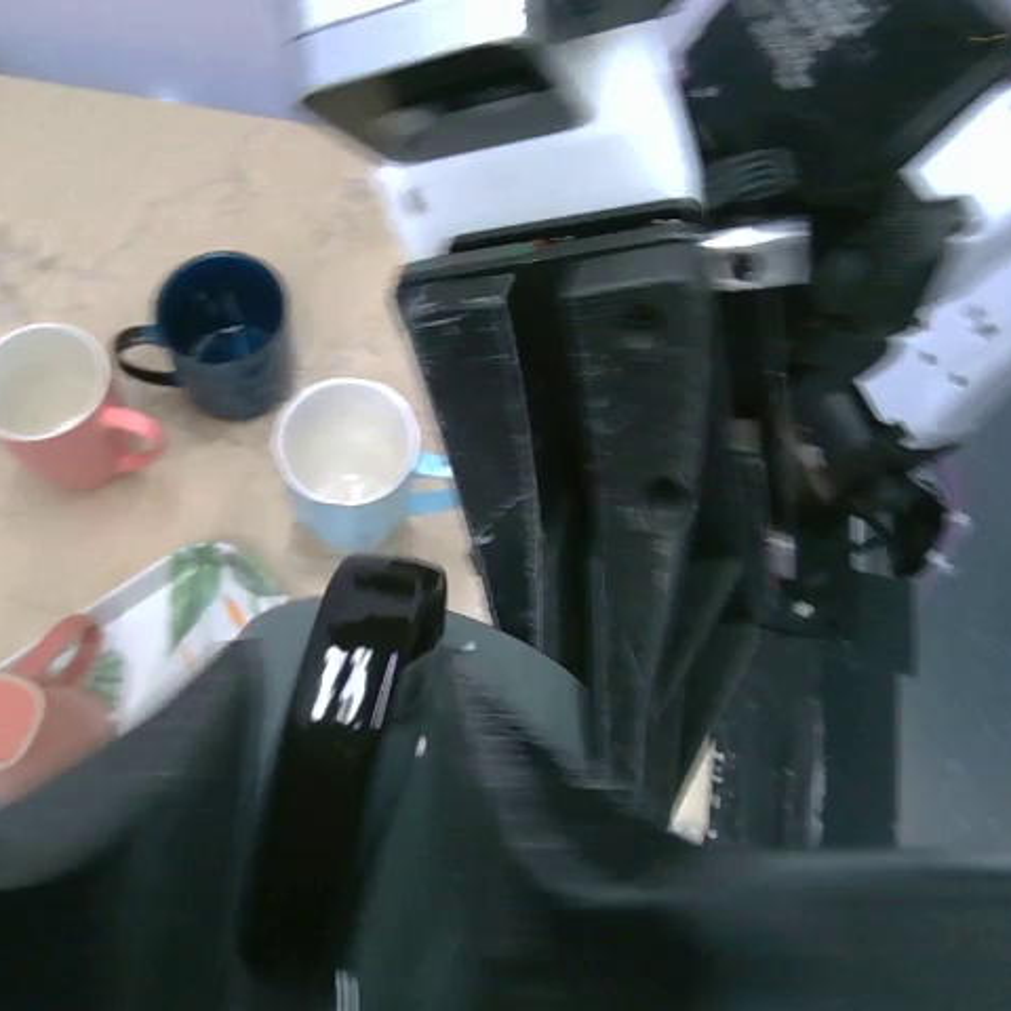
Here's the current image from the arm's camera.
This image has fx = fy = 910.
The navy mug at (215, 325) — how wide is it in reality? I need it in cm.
approximately 9.8 centimetres
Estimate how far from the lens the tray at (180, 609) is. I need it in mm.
approximately 594 millimetres
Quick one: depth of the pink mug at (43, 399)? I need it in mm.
approximately 598 millimetres
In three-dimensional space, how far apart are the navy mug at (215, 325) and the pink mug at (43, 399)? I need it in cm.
approximately 13.2 centimetres
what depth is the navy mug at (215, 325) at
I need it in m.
approximately 0.654 metres
